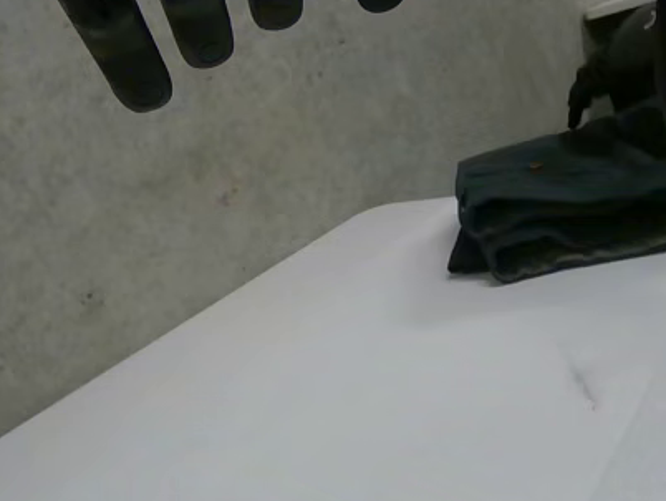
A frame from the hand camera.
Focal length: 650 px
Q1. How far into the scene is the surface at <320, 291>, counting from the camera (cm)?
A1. 69.3 cm

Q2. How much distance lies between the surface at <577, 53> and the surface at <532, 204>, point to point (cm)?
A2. 120.1 cm

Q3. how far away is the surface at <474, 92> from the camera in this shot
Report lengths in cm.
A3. 122.8 cm

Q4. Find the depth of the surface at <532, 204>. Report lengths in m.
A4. 0.550 m

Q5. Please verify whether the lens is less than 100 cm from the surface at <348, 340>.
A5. yes

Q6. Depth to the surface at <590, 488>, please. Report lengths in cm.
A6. 29.1 cm

